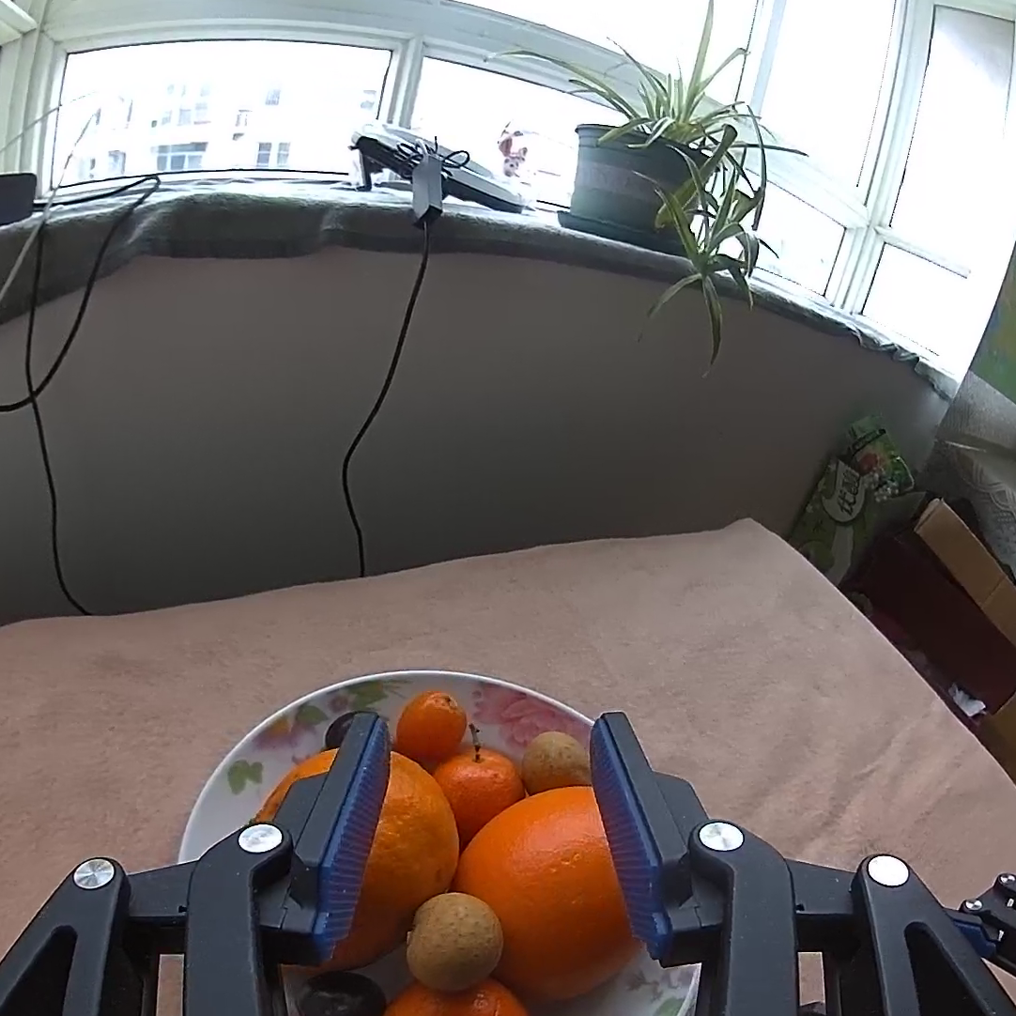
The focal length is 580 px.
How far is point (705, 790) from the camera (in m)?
0.248
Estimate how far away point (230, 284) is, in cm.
30.2
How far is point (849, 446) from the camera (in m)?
0.715
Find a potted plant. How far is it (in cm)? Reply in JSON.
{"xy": [652, 172], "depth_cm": 40.3}
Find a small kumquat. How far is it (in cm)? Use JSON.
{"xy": [429, 723], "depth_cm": 20.6}
